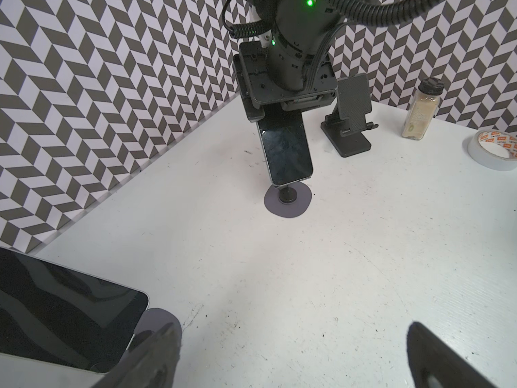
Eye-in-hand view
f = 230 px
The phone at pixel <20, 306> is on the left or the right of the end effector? Easy: left.
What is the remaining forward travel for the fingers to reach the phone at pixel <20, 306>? Still 8.4 cm.
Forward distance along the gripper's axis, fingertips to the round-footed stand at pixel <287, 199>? About 30.1 cm along the axis.
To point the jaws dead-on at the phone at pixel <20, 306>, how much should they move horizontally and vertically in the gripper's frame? The sideways and vertical offset from the gripper's axis to the phone at pixel <20, 306> is 23.6 cm to the left and 7.8 cm down.
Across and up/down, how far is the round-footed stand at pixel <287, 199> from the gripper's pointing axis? Move 0.3 cm to the right and 8.9 cm down.
